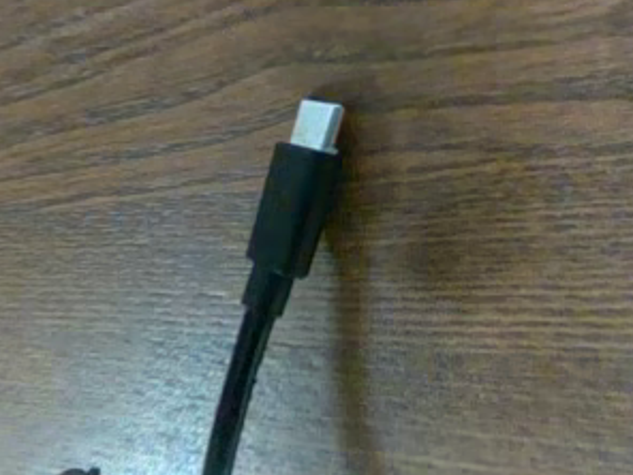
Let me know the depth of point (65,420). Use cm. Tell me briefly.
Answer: 15.0 centimeters from the camera.
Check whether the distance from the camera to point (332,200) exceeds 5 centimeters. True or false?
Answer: True.
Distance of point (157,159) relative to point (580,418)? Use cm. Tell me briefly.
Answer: approx 7.9 centimeters
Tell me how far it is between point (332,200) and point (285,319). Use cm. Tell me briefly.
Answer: About 2.5 centimeters.
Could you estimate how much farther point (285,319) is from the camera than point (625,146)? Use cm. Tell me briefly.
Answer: Roughly 2.7 centimeters farther from the camera.
